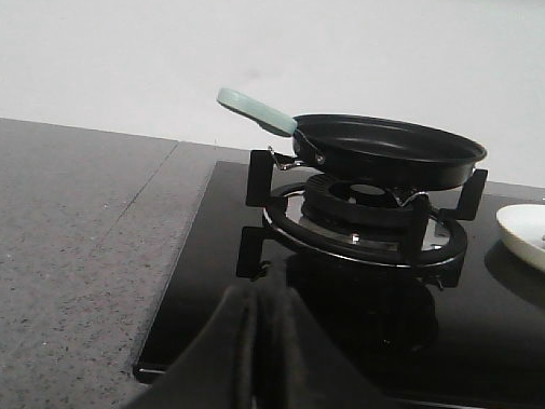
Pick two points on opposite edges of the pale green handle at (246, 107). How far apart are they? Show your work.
Real span ≈ 6.1 cm
Endpoints: (218, 94), (294, 131)
Span in the image = sqrt((294 - 218)^2 + (131 - 94)^2) = 85 px
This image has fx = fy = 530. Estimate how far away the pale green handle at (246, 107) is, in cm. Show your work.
Distance from the camera = focal length * real span / span in the image = 530 * 6.1 / 85 = 38.0 cm
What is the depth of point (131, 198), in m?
0.486
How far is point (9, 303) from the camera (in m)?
0.296
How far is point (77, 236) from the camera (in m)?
0.393
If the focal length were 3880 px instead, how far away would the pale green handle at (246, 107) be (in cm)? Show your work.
Distance from the camera = focal length * real span / span in the image = 3880 * 6.1 / 85 = 278.4 cm
